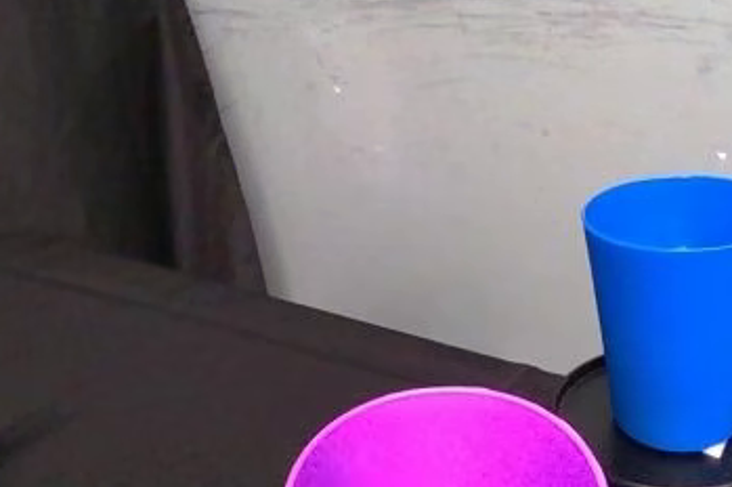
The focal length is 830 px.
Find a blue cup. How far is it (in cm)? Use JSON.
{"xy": [657, 303], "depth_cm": 25.1}
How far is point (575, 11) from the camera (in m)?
0.662
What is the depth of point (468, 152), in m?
0.799
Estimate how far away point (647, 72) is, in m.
0.647
